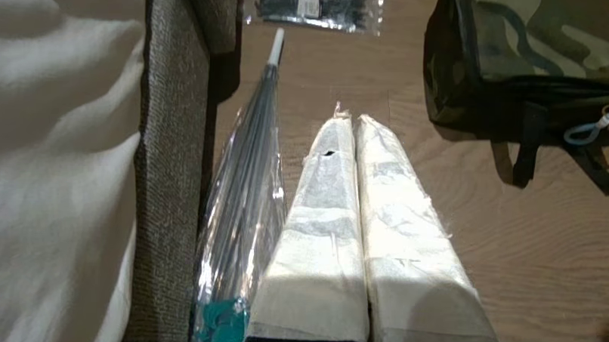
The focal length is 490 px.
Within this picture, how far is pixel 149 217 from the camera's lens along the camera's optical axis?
401 millimetres

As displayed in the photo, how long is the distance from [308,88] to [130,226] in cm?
46.0

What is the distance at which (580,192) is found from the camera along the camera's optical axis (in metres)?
0.704

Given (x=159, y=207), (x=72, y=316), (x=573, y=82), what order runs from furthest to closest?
(x=573, y=82) → (x=159, y=207) → (x=72, y=316)

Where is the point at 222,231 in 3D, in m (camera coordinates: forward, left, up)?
(0.628, 0.105, -0.077)

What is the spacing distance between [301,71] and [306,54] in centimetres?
3.1

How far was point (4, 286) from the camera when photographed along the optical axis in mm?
209

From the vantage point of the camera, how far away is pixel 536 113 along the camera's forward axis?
600mm

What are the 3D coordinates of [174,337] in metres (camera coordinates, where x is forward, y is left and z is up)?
(0.479, 0.127, -0.161)

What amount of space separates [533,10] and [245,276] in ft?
1.571

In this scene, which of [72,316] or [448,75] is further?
[448,75]

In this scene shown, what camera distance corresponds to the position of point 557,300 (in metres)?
0.659

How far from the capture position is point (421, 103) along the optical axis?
2.453 ft

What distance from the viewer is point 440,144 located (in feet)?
2.385

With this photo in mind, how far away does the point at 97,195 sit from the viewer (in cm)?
29.2

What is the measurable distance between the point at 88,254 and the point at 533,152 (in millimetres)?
556

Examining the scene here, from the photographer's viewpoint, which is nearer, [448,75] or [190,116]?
[190,116]

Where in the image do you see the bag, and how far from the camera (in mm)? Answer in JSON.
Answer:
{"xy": [578, 29], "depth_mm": 588}
